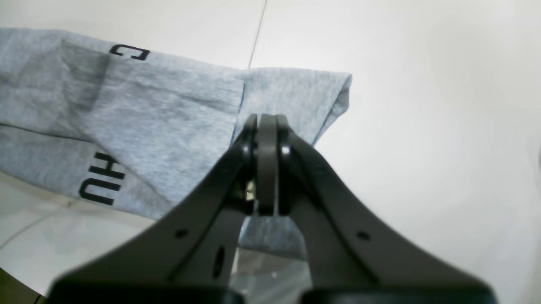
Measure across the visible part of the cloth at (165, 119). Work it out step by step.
Physical span ≈ 15.6 cm
Endpoints: (151, 218), (175, 56)
Span in pixels = √((175 − 151)² + (218 − 56)²) = 164 px
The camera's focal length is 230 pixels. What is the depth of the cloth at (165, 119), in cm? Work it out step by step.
Depth = focal length × physical span / span in pixels = 230 × 15.6 / 164 = 21.9 cm
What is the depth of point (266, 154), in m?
0.091
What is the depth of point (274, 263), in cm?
21.9
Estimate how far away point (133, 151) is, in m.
0.219
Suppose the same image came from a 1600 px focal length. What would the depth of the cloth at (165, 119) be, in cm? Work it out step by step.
Depth = focal length × physical span / span in pixels = 1600 × 15.6 / 164 = 152.2 cm
